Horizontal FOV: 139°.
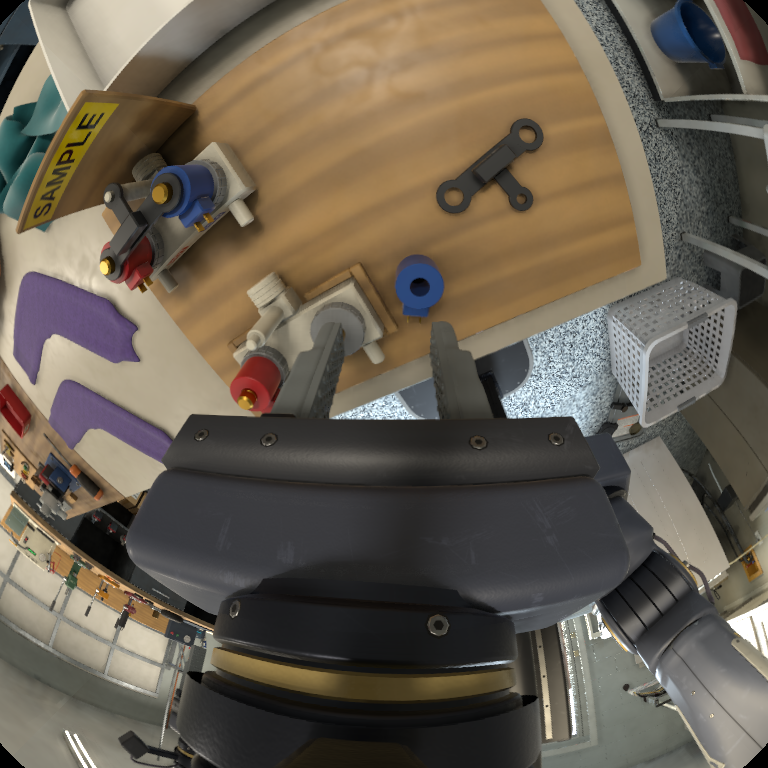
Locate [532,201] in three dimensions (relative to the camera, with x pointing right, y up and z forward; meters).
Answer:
(0.103, 0.126, 0.177)

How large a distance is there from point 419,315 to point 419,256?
0.136ft

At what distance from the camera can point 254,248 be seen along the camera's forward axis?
0.210 meters

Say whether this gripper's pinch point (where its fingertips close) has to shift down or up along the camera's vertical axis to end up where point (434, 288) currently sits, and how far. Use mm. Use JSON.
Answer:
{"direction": "up", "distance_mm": 39}

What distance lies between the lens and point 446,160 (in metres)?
0.170

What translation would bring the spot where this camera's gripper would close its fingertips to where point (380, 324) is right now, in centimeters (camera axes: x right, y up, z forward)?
(-0.4, 2.0, 6.9)

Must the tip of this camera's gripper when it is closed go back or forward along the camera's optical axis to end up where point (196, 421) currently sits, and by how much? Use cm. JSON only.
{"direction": "back", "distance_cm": 8.3}

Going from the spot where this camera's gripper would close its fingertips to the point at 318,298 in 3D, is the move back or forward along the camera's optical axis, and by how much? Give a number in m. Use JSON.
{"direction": "forward", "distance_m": 0.060}

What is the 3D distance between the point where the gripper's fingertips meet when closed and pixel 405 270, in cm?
5.8

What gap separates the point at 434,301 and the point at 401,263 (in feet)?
0.118

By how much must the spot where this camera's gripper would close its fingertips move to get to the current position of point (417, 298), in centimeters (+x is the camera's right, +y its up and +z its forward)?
(2.1, 3.3, 4.0)

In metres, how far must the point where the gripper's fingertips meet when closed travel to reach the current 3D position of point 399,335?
0.090

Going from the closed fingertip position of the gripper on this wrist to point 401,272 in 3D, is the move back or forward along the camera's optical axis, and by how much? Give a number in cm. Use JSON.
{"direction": "forward", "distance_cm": 3.0}

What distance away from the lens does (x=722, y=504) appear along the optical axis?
1.300 metres

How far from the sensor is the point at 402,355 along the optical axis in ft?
0.857

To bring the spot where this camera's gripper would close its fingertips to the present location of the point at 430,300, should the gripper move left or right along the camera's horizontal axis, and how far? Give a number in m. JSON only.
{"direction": "right", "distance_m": 0.029}

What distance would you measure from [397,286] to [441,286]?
29 millimetres

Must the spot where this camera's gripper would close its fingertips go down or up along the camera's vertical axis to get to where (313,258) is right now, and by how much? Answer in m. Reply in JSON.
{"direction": "up", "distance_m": 0.068}

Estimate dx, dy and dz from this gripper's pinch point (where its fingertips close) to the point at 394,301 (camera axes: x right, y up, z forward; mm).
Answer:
(6, 39, 71)

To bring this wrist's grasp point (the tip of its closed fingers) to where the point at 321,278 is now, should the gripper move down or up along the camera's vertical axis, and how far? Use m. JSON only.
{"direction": "up", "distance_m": 0.055}
